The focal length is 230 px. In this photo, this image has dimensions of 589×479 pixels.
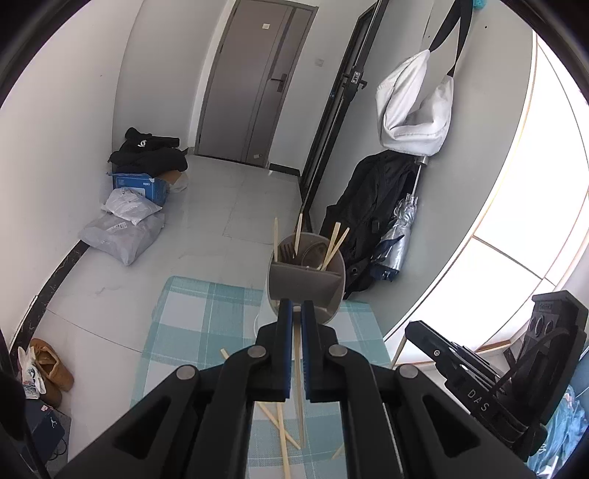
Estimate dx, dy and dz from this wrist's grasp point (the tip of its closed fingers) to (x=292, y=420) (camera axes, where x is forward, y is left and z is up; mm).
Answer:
(129, 2, -206)

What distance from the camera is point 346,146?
1066mm

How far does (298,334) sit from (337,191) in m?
1.08

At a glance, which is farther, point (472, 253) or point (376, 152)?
point (376, 152)

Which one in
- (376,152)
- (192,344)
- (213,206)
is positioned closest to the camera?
(192,344)

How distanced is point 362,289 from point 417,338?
51.1 cm

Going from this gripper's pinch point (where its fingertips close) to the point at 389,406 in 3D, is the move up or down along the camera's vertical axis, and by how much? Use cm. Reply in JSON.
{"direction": "down", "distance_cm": 2.4}

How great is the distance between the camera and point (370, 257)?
571 mm

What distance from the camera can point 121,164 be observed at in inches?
33.55

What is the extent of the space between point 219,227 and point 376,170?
3.357ft

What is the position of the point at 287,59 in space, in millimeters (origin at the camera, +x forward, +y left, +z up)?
(1676, 68, 1930)

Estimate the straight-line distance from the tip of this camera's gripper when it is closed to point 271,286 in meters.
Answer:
0.17

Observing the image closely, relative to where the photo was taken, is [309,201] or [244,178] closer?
[309,201]

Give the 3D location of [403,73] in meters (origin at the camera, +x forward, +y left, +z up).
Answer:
(0.358, -0.255, 0.415)

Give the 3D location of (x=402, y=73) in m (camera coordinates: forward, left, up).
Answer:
(0.360, -0.252, 0.415)

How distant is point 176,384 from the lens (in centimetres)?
6.1

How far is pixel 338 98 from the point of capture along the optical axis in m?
1.63

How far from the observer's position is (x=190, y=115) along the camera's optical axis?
1854mm

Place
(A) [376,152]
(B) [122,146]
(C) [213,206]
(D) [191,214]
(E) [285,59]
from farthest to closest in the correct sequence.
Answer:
(E) [285,59], (C) [213,206], (D) [191,214], (B) [122,146], (A) [376,152]

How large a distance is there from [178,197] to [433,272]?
1.56m

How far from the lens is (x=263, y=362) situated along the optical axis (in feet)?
0.25

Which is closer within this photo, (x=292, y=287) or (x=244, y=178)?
(x=292, y=287)

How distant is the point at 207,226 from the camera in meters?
1.27

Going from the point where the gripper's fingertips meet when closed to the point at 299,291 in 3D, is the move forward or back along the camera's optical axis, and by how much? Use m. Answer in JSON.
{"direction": "forward", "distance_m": 0.196}

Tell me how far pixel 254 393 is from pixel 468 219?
476 millimetres

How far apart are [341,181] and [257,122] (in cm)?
156.7

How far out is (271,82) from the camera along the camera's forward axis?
1831mm
